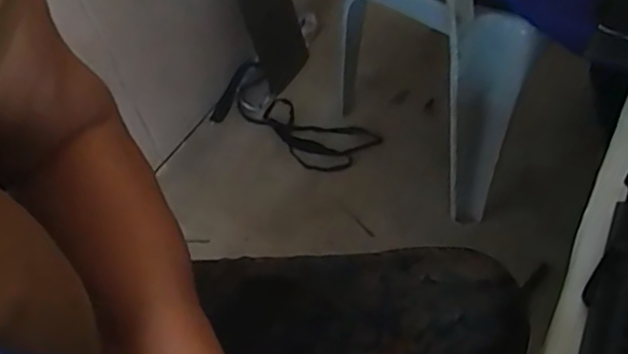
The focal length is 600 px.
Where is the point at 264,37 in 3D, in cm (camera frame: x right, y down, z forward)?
(-11.0, -31.1, 134.8)

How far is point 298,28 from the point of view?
1.388 m

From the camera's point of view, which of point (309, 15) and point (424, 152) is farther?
point (309, 15)

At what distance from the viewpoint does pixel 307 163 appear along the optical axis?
4.056 feet

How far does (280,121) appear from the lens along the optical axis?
1296 mm

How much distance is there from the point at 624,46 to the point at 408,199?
0.624m

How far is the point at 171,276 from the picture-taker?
0.994 ft

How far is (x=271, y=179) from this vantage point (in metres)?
1.204

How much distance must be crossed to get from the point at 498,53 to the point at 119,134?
2.020ft

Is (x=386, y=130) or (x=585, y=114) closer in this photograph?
(x=585, y=114)

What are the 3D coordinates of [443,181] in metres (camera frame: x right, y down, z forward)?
(0.245, 0.008, 1.118)

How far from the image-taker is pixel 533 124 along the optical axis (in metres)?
1.107

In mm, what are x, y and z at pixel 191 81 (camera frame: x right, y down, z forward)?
(-258, -202, 1285)

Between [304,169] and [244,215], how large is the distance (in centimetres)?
16.0

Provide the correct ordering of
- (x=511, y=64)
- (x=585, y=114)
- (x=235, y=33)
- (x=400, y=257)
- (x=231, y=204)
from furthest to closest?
(x=235, y=33) > (x=231, y=204) > (x=585, y=114) > (x=511, y=64) > (x=400, y=257)

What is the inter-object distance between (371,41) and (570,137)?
1.961 ft

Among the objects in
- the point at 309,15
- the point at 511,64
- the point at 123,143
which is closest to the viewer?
the point at 123,143

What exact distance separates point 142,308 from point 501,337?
0.787 feet

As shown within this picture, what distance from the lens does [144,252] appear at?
30.1 cm

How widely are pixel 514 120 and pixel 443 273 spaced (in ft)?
2.536

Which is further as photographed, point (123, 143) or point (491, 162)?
point (491, 162)

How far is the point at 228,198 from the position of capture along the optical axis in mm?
1175

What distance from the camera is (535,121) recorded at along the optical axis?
1.103 m
